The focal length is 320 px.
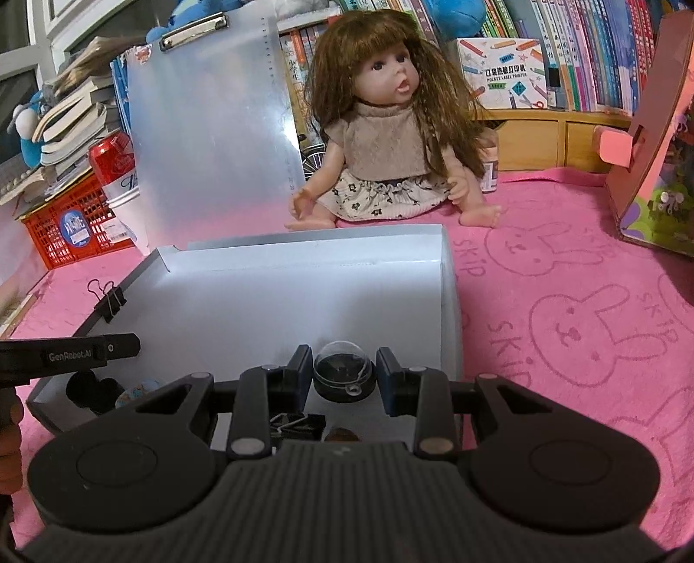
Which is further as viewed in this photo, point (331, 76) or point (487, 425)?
point (331, 76)

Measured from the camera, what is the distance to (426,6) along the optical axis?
31.0 centimetres

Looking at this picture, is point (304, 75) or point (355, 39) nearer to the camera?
point (355, 39)

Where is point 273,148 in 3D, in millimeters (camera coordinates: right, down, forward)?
(-83, -150, 354)

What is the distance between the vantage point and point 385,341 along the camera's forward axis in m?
0.20

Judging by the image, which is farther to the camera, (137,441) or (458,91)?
(458,91)

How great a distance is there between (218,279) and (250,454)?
259mm

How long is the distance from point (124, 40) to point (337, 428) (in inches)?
21.97

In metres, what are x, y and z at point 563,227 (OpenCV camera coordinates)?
(0.215, -0.047, 0.261)

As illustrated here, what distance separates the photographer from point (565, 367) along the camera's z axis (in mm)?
150

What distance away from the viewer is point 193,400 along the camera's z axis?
0.232 feet

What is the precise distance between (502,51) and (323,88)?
0.23m

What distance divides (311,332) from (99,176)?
0.36m

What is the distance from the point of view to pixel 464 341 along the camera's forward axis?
18.6cm

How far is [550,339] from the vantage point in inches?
6.67

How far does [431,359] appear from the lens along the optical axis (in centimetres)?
17.7

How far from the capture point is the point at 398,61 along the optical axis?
0.25 meters
